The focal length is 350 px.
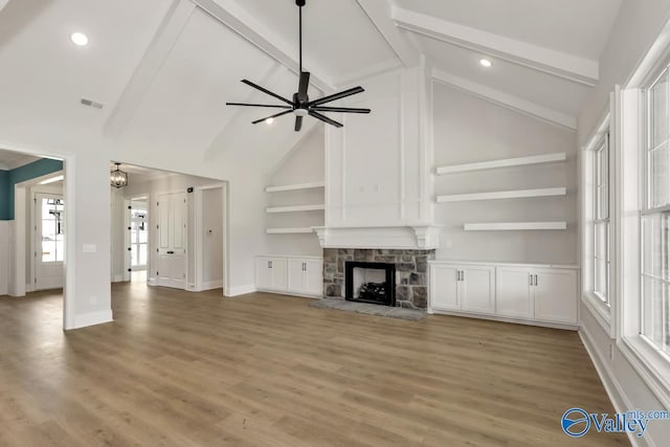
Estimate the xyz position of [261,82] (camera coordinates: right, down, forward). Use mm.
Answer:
(-1187, -2273, 5594)

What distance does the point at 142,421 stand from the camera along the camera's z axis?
2.39 metres

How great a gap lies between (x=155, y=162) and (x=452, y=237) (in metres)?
5.03

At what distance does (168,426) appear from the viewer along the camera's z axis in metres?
2.33

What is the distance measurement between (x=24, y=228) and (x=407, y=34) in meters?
8.65

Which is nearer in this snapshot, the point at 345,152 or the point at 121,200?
the point at 345,152

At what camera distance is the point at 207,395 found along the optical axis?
2.77m

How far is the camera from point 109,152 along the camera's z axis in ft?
17.0

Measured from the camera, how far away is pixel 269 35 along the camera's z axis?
454cm

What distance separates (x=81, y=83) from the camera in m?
4.30

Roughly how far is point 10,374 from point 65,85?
10.7 ft

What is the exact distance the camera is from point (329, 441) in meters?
2.16

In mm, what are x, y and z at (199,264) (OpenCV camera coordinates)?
(-3093, 931, 7934)

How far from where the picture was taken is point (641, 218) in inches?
92.1

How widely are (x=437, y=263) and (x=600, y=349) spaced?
2.46 metres

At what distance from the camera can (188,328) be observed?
4.74m

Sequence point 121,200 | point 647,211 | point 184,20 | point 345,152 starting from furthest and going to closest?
1. point 121,200
2. point 345,152
3. point 184,20
4. point 647,211

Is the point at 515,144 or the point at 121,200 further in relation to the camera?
the point at 121,200

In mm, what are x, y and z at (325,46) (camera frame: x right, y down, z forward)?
(-143, -2542, 4996)

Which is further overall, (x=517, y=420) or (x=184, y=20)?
(x=184, y=20)

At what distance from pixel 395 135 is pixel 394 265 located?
2.16 metres

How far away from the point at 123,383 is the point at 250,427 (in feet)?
4.71

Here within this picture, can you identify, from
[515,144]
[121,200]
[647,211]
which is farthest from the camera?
[121,200]
